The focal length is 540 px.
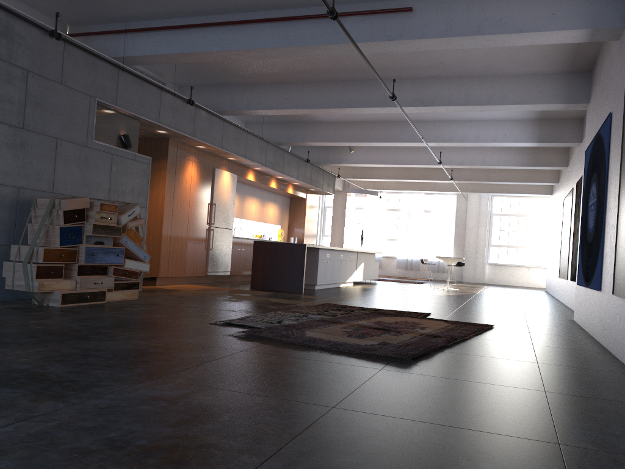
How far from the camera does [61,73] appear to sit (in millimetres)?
6897

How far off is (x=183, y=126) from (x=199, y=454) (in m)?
8.19

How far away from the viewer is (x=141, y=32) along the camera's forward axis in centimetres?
781

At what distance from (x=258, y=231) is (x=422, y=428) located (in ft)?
42.8

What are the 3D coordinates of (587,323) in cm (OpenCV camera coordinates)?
(338, 104, 724)

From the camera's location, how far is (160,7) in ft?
24.0

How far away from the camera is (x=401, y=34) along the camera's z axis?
6.61 metres

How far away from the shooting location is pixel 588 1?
5.97m

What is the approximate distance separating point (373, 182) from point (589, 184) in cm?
1396

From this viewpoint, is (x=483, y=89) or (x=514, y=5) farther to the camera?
(x=483, y=89)

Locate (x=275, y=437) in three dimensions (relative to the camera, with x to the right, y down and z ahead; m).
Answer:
(-0.26, 0.82, 2.32)

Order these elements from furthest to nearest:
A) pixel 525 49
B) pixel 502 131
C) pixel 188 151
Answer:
pixel 502 131
pixel 188 151
pixel 525 49

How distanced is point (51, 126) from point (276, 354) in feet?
15.4

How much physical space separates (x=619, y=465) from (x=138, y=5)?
24.9ft

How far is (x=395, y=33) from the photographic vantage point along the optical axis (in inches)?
261

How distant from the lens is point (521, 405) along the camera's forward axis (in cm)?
313

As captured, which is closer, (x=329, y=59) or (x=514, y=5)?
(x=514, y=5)

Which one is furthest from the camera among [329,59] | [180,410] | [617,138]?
[329,59]

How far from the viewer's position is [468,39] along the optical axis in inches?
255

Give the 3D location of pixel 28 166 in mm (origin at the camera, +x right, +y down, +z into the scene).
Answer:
(-3697, -961, 6504)

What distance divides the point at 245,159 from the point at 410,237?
13.3 metres

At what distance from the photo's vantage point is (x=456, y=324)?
22.2 ft

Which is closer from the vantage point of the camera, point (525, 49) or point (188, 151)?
point (525, 49)
